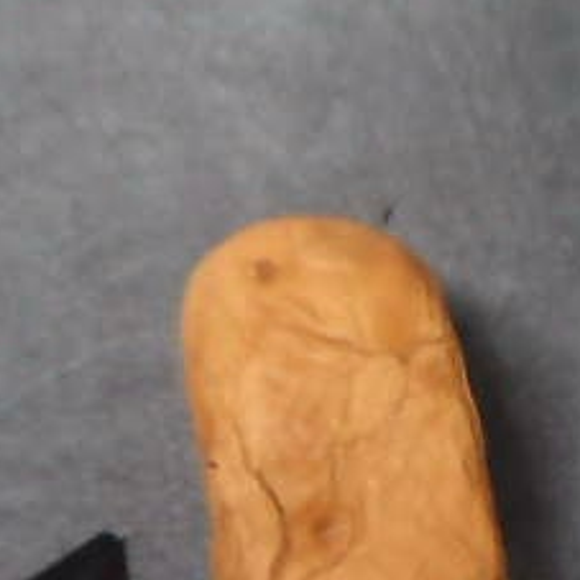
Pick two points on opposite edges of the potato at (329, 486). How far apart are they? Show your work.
True size: about 4.2 cm
Edge pixels: (210, 502), (483, 467)
Size in the image = sqrt((483 - 210)^2 + (502 - 467)^2) = 275 px
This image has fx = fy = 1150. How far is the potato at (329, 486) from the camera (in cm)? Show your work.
Depth = focal length * true size / size in the image = 1150 * 4.2 / 275 = 17.6 cm
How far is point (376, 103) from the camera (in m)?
0.25
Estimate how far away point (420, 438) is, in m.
0.18
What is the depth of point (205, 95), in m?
0.25
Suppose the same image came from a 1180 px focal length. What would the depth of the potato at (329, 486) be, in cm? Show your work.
Depth = focal length * true size / size in the image = 1180 * 4.2 / 275 = 18.0 cm
